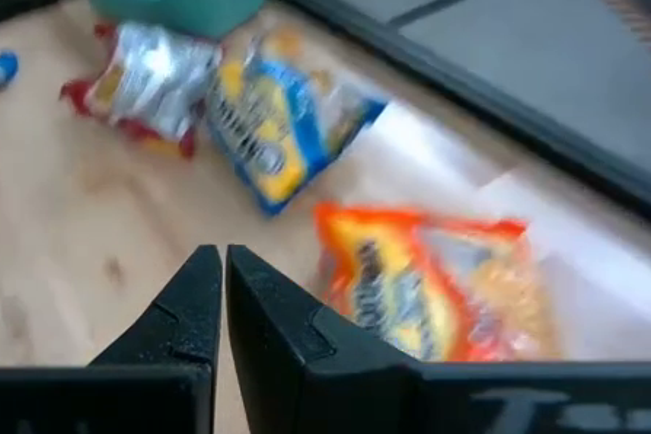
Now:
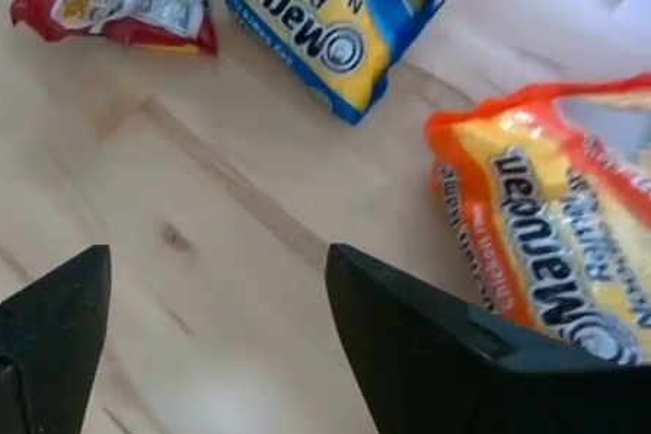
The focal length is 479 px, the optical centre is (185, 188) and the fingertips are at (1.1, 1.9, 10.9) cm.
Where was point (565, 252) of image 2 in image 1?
[381, 307]
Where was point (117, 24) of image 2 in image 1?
[129, 121]
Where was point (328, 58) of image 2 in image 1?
[258, 162]
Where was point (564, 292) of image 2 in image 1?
[370, 330]
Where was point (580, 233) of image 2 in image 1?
[398, 298]
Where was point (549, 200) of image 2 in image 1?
[385, 276]
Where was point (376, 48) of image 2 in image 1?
[294, 166]
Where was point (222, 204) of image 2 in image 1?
[158, 254]
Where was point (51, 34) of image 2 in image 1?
[82, 110]
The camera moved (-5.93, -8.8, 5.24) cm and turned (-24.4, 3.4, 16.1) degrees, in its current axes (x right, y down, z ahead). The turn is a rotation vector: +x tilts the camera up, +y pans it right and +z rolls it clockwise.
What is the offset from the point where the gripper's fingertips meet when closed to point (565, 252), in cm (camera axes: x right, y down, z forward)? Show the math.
Same point in image 1: (381, 307)
Lens distortion: small
Without the rotation = (381, 307) rotated by (24.4, -3.4, -16.1) degrees = (346, 47)
Disparity in x = 346 - 565 = -219 px
Pixels from centre = 346 - 185 = 161 px
Depth = (focal length × move right - pixels from centre × move ahead) / disparity = (479 × (-5.93) - 161 × 5.24) / (-219) = (-2840.47 - 843.64) / (-219) = -3684.11 / (-219) = 16.8 cm
Right of the camera ≈ 13.5 cm
Down from the camera ≈ 2.3 cm
From the fingertips = (right, down, depth) - fingertips = (13.5, 2.3, 16.8) - (1.1, 1.9, 10.9) = (12.4, 0.4, 5.9) cm
Between the fingers? no
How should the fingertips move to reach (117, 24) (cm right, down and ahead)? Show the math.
Same point in image 1: (129, 121)
Lens distortion: small
Without the rotation = (129, 121) rotated by (24.4, -3.4, -16.1) degrees = (37, -87)
Disparity in y = -87 - 24 = -111 px
Pixels from centre = -87 - 188 = -275 px
Depth = (focal length × move down - pixels from centre × move ahead) / disparity = (479 × (-8.8) - (-275) × 5.24) / (-111) = (-4215.2 - (-1441)) / (-111) = -2774.2 / (-111) = 25.0 cm
Right of the camera = (x - centre x) × depth / focal length = (117 - 185) × 25.0 / 479 = -3.5 cm
Down from the camera = (y - centre y) × depth / focal length = (24 - 188) × 25.0 / 479 = -8.6 cm
From the fingertips = (right, down, depth) - fingertips = (-3.5, -8.6, 25.0) - (1.1, 1.9, 10.9) = (-4.6, -10.5, 14.1) cm
Between the fingers? no
